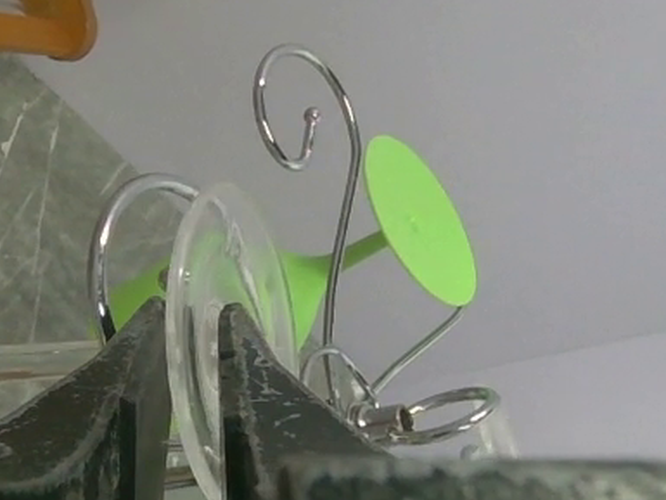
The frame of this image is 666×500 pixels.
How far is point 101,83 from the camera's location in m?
0.647

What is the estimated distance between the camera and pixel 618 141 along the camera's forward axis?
2.293ft

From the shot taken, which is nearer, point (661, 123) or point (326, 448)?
point (326, 448)

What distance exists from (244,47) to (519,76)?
0.230 meters

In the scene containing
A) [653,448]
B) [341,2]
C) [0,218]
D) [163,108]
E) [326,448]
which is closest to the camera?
[326,448]

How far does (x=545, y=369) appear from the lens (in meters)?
0.984

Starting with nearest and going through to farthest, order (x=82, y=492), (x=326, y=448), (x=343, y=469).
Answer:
(x=343, y=469)
(x=82, y=492)
(x=326, y=448)

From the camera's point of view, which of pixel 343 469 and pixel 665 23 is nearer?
pixel 343 469

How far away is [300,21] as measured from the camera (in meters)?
0.598

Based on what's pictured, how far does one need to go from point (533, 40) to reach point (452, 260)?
0.367m

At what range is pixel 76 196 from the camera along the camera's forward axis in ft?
2.067

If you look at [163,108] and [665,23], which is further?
[163,108]

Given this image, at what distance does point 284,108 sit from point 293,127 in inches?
0.91

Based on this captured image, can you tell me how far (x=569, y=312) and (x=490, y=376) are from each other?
0.154m

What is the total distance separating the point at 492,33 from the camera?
1.995 ft

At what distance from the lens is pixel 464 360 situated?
1.003 meters

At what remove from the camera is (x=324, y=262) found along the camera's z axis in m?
0.319

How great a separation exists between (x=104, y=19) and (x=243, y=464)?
1.926 ft

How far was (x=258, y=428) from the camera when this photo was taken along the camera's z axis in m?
0.086

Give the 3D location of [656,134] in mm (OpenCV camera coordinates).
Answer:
(278, -102, 691)

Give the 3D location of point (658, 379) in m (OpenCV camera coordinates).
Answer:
(0.364, 0.147, 0.910)

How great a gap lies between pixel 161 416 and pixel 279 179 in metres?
0.632

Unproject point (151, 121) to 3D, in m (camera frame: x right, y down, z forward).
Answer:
(-0.171, -0.120, 0.682)
